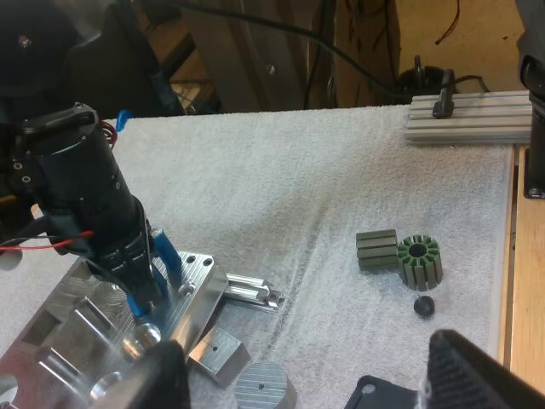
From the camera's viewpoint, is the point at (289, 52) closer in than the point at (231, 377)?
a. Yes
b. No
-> b
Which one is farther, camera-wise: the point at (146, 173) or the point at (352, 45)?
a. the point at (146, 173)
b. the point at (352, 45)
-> b
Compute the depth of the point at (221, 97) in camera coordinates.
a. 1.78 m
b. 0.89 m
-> a
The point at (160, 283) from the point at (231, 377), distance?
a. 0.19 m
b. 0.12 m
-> b
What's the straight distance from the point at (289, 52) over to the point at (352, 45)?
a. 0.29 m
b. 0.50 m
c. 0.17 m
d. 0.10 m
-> c
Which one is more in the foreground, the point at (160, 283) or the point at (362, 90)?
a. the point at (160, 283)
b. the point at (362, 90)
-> a
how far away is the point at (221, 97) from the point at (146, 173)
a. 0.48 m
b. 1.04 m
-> b
